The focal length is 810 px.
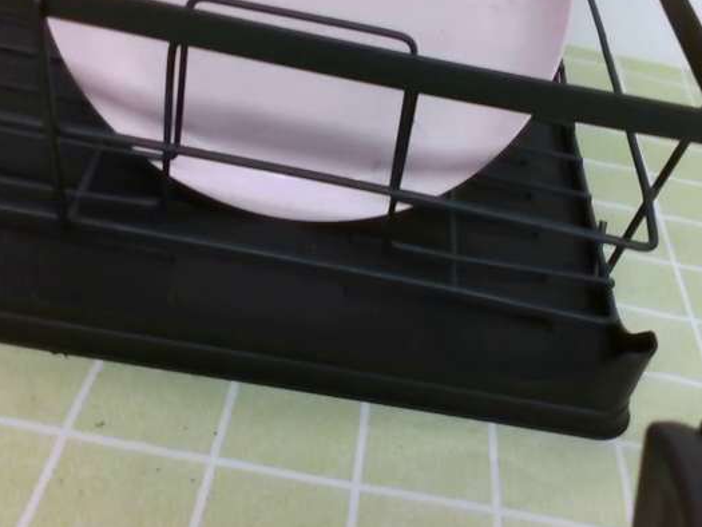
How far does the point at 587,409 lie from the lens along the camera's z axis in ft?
0.943

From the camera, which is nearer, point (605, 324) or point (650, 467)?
point (650, 467)

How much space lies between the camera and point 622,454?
0.954 feet

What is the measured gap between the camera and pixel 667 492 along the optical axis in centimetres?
10.1

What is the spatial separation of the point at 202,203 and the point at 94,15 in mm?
112

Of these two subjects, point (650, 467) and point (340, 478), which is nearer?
point (650, 467)

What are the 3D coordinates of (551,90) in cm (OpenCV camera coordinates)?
(5.7, -4.9, 23.0)

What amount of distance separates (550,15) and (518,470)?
16.7 cm

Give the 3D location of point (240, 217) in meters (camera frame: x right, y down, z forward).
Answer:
(-0.044, -0.018, 0.323)

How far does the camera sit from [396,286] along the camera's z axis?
1.023ft

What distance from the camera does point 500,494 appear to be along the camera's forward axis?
269mm

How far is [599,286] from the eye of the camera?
32.2 cm

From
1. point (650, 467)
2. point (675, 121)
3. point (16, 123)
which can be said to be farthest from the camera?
point (16, 123)

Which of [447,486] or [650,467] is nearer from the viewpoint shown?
[650,467]

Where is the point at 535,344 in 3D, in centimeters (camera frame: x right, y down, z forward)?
(7.0, 3.1, 30.6)

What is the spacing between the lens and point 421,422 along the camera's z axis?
0.927ft

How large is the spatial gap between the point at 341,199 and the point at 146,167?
0.080 meters

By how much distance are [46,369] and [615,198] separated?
27.5cm

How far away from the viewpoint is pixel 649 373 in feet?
1.060

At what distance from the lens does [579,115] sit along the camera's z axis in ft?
0.774

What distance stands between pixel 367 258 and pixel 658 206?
173mm

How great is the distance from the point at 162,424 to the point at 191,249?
7.2 centimetres

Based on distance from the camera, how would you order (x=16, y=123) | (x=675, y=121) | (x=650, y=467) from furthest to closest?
(x=16, y=123)
(x=675, y=121)
(x=650, y=467)
